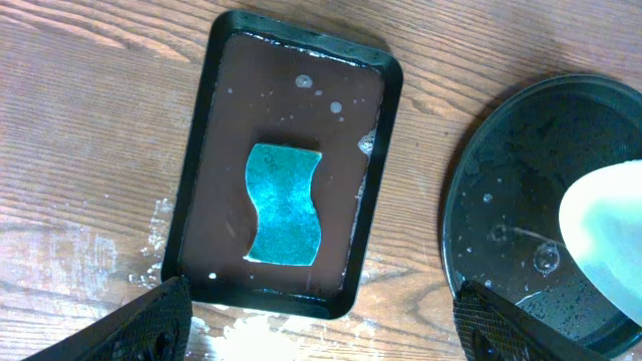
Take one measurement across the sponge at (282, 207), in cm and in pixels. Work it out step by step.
Physical span ≈ 12.4 cm
Opposite edges: (282, 264), (284, 146)
Span in the image = √((284 - 282)² + (264 - 146)²) = 118 px
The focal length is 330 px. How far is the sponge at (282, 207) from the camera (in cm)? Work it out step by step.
Distance = focal length · physical span / span in the image = 330 · 12.4 / 118 = 34.7 cm
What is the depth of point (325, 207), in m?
0.354
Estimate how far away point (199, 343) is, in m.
0.341
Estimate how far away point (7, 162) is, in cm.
30.2
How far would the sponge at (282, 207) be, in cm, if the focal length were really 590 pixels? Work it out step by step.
Distance = focal length · physical span / span in the image = 590 · 12.4 / 118 = 62.0 cm
